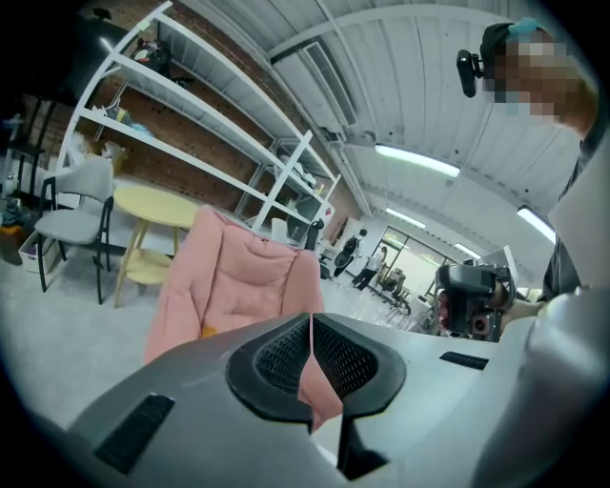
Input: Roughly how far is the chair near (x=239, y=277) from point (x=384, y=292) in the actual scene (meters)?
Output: 4.92 m.
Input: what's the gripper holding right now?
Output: it doesn't seem to be holding anything.
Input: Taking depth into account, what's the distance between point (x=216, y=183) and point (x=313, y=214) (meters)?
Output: 1.51 m.
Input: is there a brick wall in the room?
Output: yes, there's a brick wall behind the white shelves.
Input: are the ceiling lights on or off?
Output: switched on
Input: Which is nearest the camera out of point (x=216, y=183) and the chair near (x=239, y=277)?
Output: The chair near (x=239, y=277).
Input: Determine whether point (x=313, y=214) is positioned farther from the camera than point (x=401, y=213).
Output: Nope.
